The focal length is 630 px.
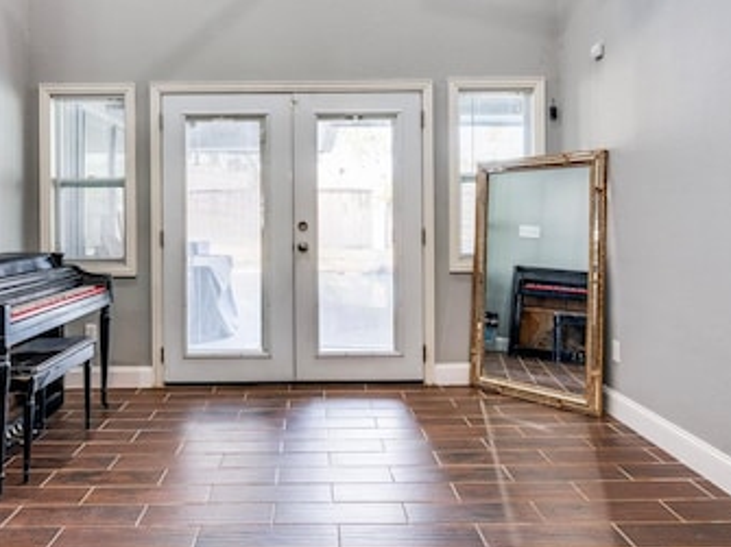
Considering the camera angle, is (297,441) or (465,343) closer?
(297,441)

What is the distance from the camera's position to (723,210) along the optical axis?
2811mm

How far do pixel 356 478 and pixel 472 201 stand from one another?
2.21 m

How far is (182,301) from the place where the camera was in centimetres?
422

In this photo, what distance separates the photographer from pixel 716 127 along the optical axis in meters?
2.81

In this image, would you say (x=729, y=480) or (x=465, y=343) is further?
(x=465, y=343)

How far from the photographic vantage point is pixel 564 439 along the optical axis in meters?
3.43

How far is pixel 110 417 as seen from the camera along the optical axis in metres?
3.62

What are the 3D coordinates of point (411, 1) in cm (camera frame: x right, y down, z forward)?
(30, -186, 419)

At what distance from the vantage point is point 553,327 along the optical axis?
406 centimetres

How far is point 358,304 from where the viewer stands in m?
4.35

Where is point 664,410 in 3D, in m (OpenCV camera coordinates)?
(1.45, 0.66, 3.34)

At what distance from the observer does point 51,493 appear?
2.64 m

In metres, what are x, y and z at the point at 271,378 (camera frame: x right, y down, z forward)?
(-0.65, 0.69, 4.31)

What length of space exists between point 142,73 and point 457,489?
3.20 meters

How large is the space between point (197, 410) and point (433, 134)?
235cm

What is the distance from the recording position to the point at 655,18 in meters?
3.21

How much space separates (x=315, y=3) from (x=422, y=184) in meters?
1.43

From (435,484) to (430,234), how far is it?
1923 mm

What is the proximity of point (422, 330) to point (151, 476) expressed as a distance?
2.12 meters
